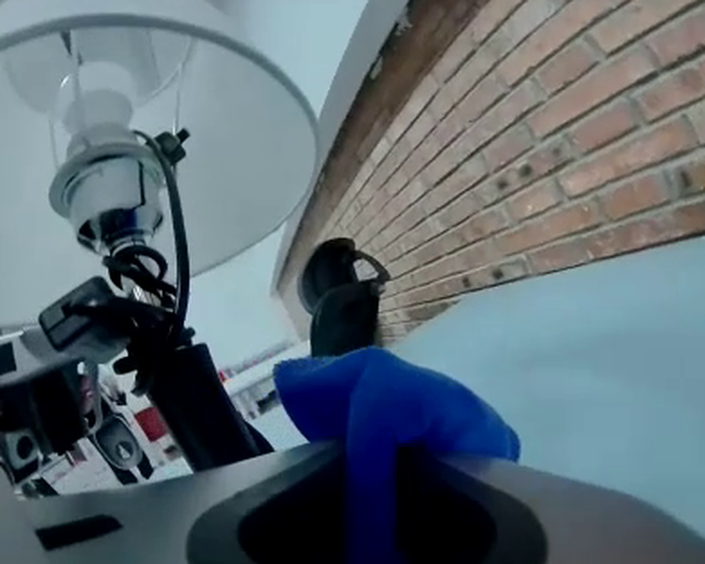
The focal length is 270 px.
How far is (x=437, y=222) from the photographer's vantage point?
73.7 centimetres

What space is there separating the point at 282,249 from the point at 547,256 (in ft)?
6.148

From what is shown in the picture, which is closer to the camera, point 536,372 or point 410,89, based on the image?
point 536,372

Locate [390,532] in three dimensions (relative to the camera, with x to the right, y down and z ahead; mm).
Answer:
(13, 93, 77)

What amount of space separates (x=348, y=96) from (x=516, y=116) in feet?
1.685

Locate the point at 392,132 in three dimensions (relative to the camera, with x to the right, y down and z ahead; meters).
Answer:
(0.111, -0.442, 0.755)

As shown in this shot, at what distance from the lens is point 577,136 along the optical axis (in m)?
0.353

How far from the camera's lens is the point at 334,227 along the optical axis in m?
1.353

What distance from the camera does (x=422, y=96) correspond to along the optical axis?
61.1cm

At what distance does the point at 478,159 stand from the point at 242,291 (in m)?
3.776

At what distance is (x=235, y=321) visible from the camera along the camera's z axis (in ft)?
12.024

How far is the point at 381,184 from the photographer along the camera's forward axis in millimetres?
898

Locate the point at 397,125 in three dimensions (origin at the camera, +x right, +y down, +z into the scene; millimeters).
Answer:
(122, -450, 725)

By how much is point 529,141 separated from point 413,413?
563mm

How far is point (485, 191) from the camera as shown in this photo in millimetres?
566

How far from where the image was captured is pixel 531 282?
1.676ft

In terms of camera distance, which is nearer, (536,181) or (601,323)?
(601,323)

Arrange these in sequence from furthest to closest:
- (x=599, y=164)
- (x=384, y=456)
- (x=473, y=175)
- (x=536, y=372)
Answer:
(x=473, y=175), (x=599, y=164), (x=536, y=372), (x=384, y=456)

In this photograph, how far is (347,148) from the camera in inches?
38.94

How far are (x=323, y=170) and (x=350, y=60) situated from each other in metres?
0.623

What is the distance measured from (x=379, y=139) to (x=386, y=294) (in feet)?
1.974

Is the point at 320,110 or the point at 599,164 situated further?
the point at 320,110

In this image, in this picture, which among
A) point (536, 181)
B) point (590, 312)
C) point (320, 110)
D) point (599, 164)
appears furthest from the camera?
point (320, 110)
